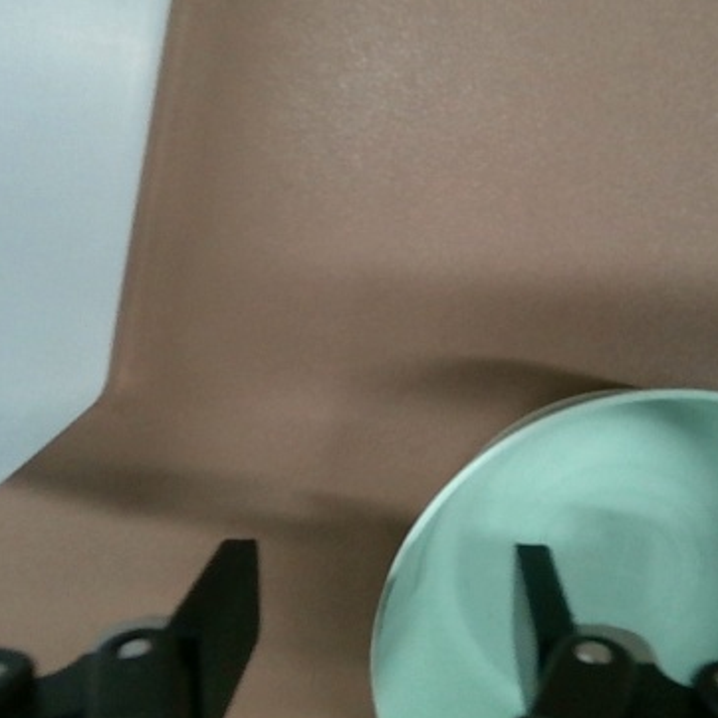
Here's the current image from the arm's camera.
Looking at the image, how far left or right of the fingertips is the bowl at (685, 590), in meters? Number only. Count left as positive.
-0.076
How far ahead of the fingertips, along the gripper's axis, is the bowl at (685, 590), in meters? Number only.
0.033
